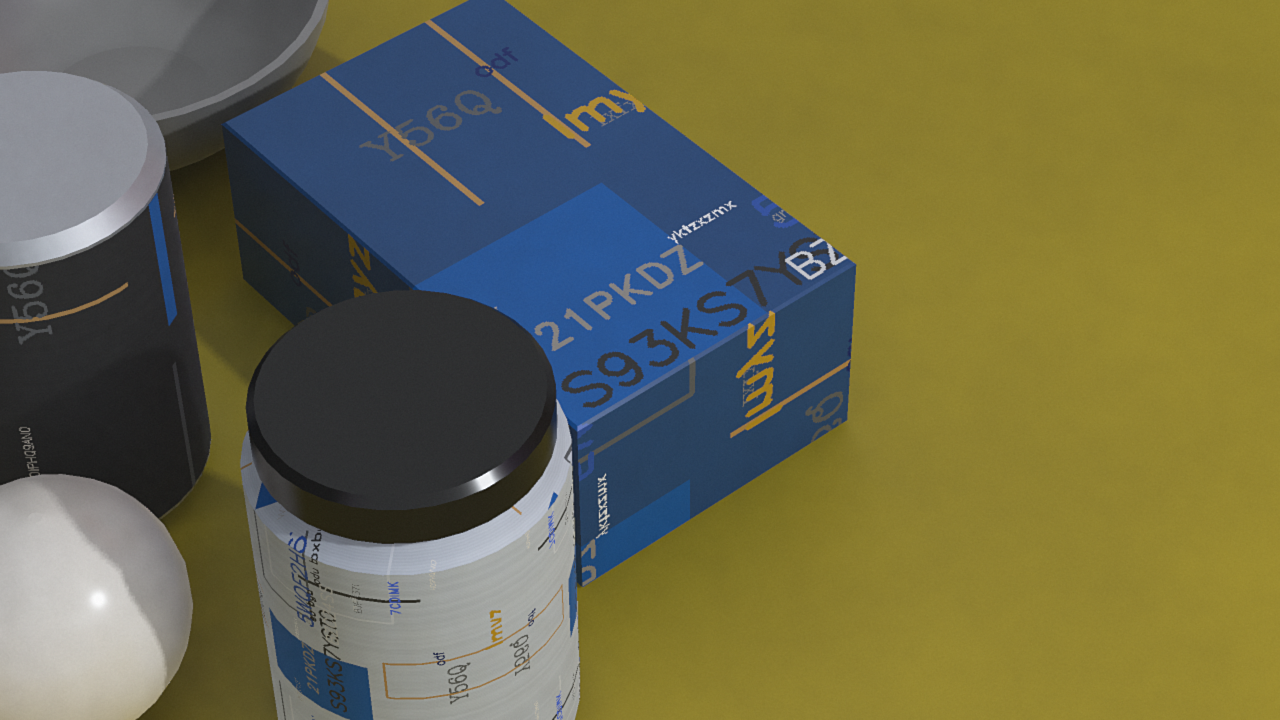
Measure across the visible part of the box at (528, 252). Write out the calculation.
Actual size: about 16.9 cm
Edge pixels: (328, 70), (767, 470)
Size in pixels = sqrt((767 - 328)^2 + (470 - 70)^2) = 594 px
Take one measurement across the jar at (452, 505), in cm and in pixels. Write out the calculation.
Actual size: about 7.4 cm
Edge pixels: (247, 513), (573, 501)
Size in pixels = sqrt((573 - 247)^2 + (513 - 501)^2) = 326 px
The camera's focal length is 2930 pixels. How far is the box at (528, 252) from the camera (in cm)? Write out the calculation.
Depth = focal length * actual size / size in pixels = 2930 * 16.9 / 594 = 83.4 cm
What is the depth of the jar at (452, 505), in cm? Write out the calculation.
Depth = focal length * actual size / size in pixels = 2930 * 7.4 / 326 = 66.5 cm
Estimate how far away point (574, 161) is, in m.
0.800
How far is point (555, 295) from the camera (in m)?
0.761
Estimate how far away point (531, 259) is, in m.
0.771
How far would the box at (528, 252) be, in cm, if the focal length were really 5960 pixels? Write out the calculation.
Depth = focal length * actual size / size in pixels = 5960 * 16.9 / 594 = 169.6 cm
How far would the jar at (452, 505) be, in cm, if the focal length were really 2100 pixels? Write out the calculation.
Depth = focal length * actual size / size in pixels = 2100 * 7.4 / 326 = 47.7 cm
